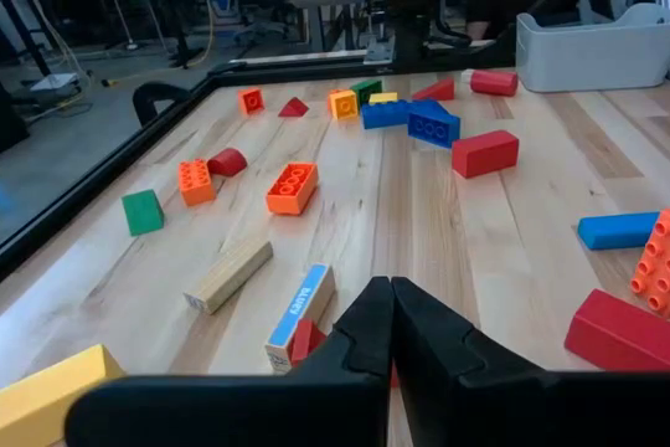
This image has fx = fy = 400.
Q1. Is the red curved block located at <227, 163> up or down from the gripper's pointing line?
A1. Down

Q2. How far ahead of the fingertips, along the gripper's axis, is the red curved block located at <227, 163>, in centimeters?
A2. Around 36.1 centimeters

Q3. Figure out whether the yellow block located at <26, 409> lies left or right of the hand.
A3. Left

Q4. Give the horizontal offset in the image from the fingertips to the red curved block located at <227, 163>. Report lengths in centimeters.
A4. 15.3 centimeters to the left

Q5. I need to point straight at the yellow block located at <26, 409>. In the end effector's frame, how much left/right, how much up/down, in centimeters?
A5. 18.4 centimeters to the left, 10.9 centimeters down

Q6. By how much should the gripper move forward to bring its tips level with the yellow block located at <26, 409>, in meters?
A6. Around 0.070 meters

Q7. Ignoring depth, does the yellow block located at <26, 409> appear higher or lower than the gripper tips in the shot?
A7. Lower

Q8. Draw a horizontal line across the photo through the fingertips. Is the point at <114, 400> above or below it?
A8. Below

